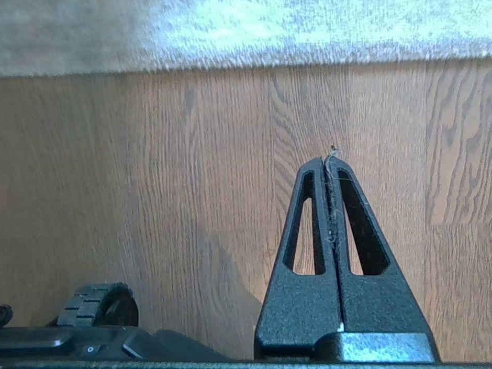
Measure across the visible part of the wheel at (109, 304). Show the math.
True size ≈ 10.1 cm
Edge pixels: (66, 304), (136, 304)
Apparent size = 136 − 66 = 70 px
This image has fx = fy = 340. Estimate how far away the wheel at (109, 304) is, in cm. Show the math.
Depth = focal length × true size ÷ apparent size = 340 × 10.1 ÷ 70 = 49.1 cm
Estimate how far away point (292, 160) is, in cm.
55.1
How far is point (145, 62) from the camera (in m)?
0.531
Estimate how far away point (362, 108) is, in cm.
53.7
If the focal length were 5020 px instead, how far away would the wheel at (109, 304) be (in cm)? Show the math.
Depth = focal length × true size ÷ apparent size = 5020 × 10.1 ÷ 70 = 724.3 cm
